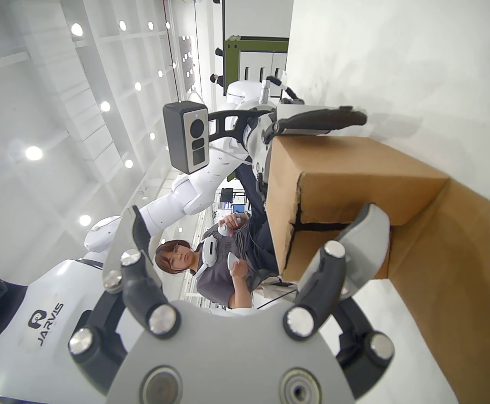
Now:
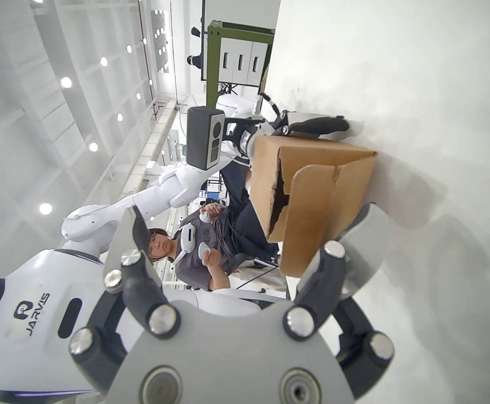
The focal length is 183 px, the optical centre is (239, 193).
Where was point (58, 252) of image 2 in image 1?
[78, 262]
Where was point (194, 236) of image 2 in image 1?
[216, 249]
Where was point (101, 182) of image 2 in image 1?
[135, 195]
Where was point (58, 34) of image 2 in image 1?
[97, 63]
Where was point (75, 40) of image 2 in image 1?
[113, 68]
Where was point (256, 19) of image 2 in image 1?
[275, 31]
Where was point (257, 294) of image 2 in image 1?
hidden
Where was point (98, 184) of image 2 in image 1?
[132, 197]
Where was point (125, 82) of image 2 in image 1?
[157, 104]
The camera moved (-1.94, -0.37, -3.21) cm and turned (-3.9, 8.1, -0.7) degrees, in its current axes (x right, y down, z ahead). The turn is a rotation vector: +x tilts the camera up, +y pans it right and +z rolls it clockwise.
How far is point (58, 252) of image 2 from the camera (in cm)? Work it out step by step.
Same point in image 1: (78, 262)
Lens distortion: too large to triangulate
Depth ≈ 39.1 cm
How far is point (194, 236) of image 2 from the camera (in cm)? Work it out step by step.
Same point in image 1: (216, 249)
Lens distortion: small
Corrected for the turn = (216, 249) rotated by (3.9, -8.1, 0.7) degrees = (189, 237)
Shift in x = 189 - 194 = -5 px, too small to triangulate
Depth ≈ 101.6 cm
